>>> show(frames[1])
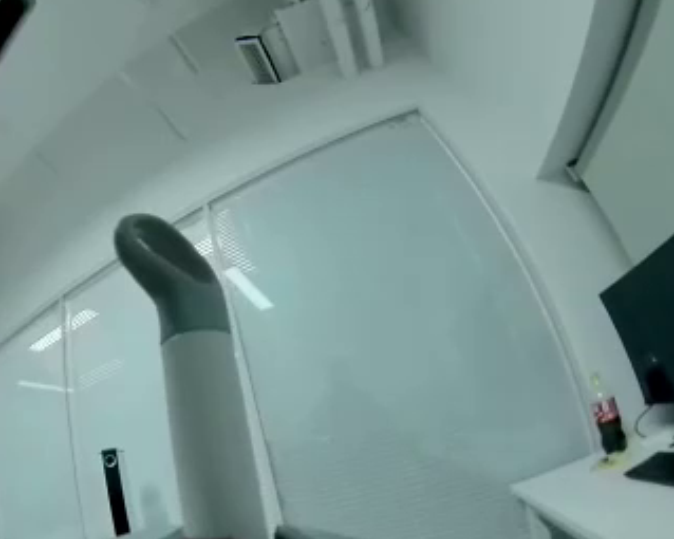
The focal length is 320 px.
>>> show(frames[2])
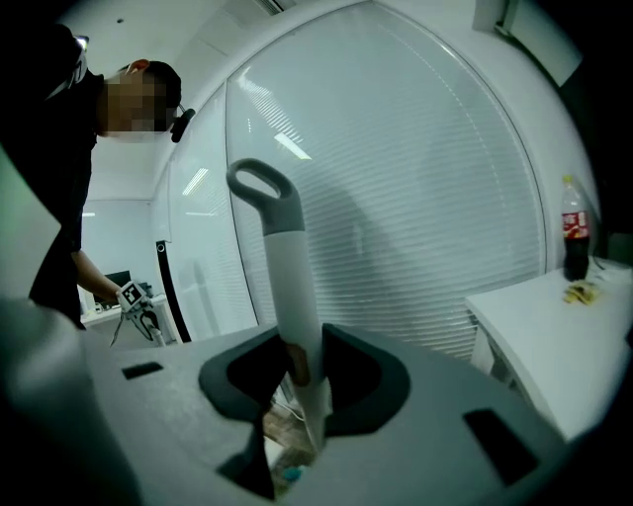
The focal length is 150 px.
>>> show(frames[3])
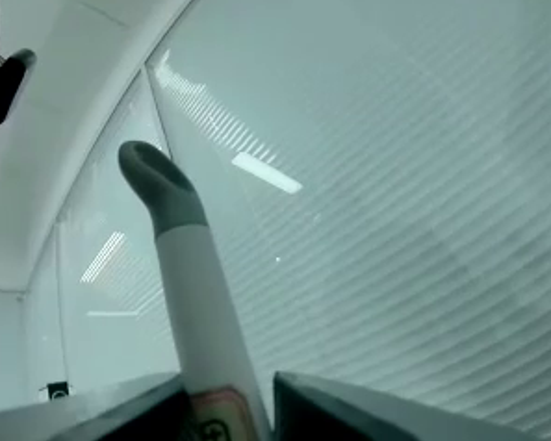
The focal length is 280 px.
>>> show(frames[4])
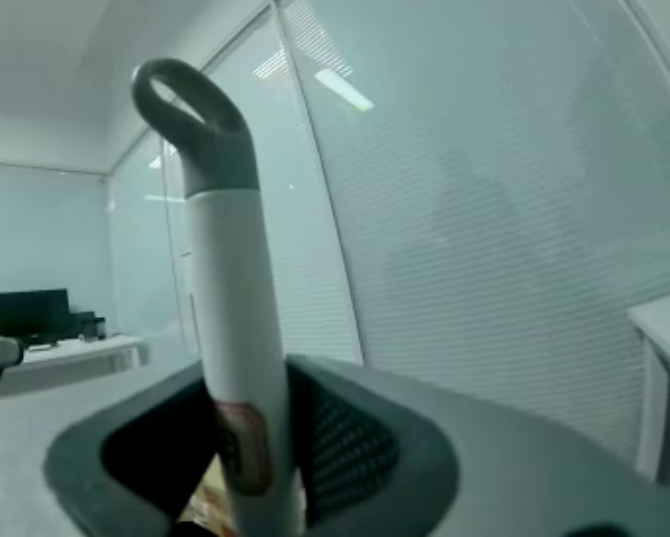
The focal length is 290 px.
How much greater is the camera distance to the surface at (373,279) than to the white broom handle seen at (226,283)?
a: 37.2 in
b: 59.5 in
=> a
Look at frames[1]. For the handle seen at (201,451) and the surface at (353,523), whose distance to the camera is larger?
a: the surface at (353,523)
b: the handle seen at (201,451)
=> a
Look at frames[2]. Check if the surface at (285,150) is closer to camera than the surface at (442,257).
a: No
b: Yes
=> a
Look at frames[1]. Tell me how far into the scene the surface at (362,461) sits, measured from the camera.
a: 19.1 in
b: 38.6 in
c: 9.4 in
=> b
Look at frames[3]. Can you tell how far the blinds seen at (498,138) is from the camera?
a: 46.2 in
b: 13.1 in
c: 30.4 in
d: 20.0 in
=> b
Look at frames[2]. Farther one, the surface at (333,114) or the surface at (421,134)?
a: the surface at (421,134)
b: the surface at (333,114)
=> b
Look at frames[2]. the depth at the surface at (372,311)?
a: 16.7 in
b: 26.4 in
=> a
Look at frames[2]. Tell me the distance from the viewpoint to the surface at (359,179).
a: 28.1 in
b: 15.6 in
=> b
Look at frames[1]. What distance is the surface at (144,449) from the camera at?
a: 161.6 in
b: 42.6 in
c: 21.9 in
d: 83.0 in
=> b
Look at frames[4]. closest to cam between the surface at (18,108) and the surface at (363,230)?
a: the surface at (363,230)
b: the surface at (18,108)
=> a
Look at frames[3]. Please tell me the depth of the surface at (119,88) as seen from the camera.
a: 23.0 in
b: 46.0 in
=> b
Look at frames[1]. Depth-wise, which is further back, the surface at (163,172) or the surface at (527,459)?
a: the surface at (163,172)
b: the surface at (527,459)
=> a
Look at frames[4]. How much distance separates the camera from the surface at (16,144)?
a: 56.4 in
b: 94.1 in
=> a
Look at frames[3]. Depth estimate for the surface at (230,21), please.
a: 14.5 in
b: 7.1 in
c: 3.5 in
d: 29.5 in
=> d
